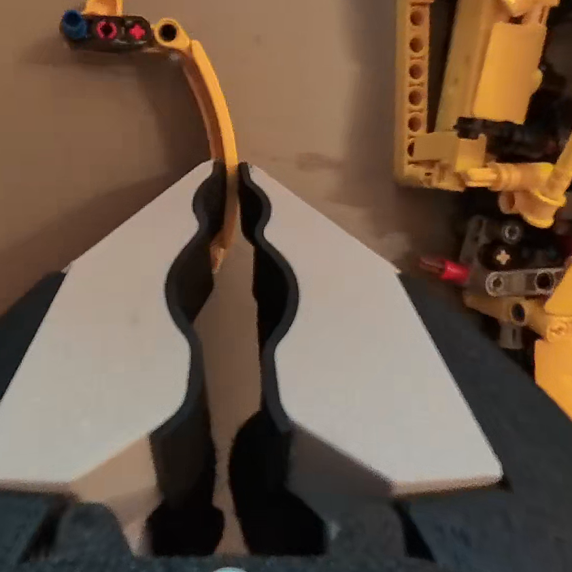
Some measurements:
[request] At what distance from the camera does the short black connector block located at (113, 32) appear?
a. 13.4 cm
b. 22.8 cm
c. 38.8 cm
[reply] a
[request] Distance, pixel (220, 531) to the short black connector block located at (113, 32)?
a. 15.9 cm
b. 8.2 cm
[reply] a
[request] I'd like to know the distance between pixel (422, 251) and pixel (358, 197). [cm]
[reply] 3.0 cm
